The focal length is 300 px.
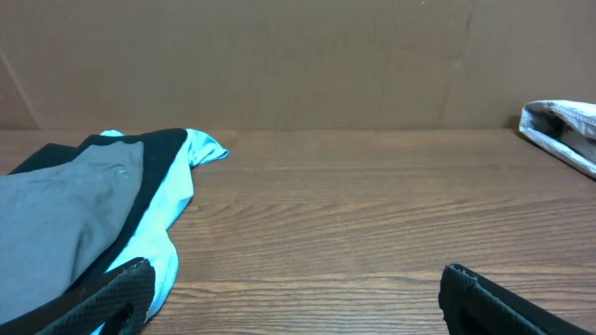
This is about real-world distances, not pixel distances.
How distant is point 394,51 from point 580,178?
374 mm

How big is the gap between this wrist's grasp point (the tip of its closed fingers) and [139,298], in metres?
0.046

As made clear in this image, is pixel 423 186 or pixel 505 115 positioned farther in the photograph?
pixel 505 115

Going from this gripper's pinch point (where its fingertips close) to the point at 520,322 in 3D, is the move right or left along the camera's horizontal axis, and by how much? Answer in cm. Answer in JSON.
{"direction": "right", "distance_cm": 4.8}

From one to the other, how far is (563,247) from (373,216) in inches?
8.68

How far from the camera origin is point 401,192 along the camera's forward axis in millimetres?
439

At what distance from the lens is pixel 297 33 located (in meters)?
0.524

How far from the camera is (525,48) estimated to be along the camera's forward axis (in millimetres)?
587

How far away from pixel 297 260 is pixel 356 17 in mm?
421

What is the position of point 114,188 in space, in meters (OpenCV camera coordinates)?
(-0.220, 0.024, 0.356)

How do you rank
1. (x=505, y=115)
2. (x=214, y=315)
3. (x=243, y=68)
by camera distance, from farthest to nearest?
(x=505, y=115), (x=243, y=68), (x=214, y=315)

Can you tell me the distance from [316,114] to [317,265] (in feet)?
1.192

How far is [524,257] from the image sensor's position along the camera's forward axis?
1.099ft

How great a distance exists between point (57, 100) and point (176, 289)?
1.606ft

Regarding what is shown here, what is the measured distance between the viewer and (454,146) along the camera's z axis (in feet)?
1.907

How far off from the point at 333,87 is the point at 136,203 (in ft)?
1.304

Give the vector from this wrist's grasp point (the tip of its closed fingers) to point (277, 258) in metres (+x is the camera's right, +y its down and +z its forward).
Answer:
(-0.022, 0.062, 0.227)

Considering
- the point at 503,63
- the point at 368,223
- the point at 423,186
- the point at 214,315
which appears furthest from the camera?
the point at 503,63

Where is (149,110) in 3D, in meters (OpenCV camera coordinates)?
(-0.288, -0.111, 0.578)

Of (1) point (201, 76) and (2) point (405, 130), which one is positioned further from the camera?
(2) point (405, 130)

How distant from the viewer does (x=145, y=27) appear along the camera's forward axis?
0.498m

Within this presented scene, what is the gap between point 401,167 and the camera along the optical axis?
50.2 centimetres

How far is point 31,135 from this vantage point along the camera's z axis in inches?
21.91

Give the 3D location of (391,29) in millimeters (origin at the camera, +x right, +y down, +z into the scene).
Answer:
(164, -248, 536)

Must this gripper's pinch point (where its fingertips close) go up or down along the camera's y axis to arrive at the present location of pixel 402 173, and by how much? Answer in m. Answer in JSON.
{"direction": "up", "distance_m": 0.025}

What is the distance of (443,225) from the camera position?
0.377 metres

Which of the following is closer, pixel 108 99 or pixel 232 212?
pixel 232 212
